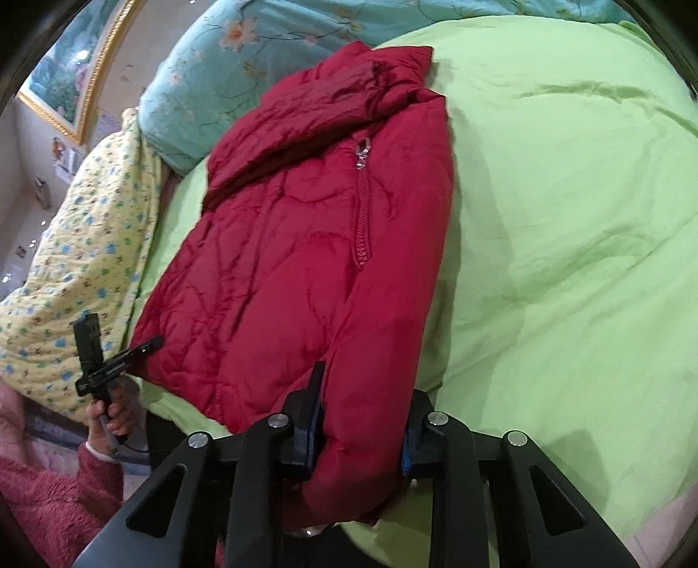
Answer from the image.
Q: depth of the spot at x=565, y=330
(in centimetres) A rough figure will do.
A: 11 centimetres.
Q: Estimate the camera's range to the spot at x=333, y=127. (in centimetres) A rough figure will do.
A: 28 centimetres.
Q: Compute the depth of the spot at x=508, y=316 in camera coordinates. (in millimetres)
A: 134 millimetres.
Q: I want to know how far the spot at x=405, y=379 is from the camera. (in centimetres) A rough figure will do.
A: 9 centimetres.
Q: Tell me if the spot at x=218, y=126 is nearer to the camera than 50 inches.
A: Yes.
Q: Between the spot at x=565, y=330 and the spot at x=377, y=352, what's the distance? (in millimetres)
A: 107 millimetres.
